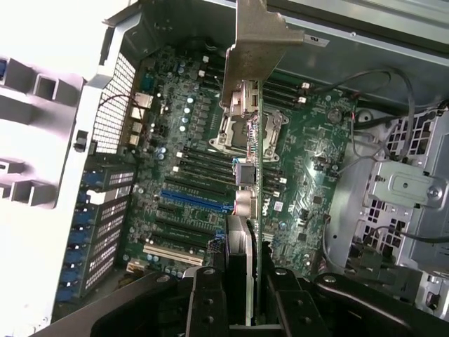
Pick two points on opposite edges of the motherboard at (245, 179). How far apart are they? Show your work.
Real size ≈ 29.3 cm
Opposite edges: (132, 153), (332, 199)
Apparent size = √((332 - 132)² + (199 - 153)²) = 205 px
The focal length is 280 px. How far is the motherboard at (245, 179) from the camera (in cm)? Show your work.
Distance = focal length × real size / apparent size = 280 × 29.3 / 205 = 40.0 cm
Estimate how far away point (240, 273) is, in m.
0.117
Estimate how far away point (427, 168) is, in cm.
32.5
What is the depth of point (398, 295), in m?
0.329
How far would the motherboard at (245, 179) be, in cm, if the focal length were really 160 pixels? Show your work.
Distance = focal length × real size / apparent size = 160 × 29.3 / 205 = 22.9 cm
